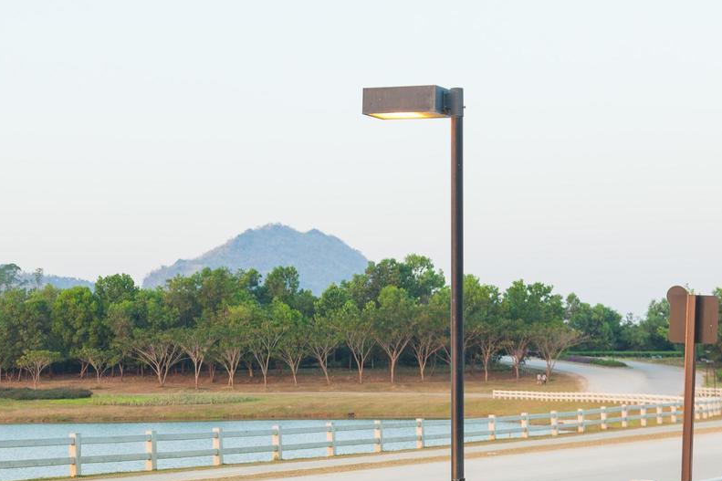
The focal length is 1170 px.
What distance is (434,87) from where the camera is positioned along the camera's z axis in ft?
32.3

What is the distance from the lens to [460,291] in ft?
32.6

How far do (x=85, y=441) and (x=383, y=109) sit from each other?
59.0 feet

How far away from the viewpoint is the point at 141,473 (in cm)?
2573

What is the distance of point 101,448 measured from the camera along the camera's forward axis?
55.6 meters

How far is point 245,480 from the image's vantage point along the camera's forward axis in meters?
23.6

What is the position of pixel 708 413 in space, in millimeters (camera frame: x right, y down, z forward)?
(16867, 8430, 59293)

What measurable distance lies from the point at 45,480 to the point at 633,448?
690 inches

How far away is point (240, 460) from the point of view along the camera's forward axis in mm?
46356

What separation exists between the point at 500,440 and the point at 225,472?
16088 millimetres

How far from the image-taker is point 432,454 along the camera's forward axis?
1276 inches

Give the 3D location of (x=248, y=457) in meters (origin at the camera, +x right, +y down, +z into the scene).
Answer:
(-4.82, 9.32, 49.97)

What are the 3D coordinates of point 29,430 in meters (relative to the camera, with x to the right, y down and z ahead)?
(-21.88, 12.59, 75.70)

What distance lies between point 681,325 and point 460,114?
4350mm

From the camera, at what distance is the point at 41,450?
192 feet

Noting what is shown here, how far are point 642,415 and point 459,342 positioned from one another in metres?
40.4

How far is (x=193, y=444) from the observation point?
60.0 meters

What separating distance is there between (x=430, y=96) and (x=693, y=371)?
5.79 metres
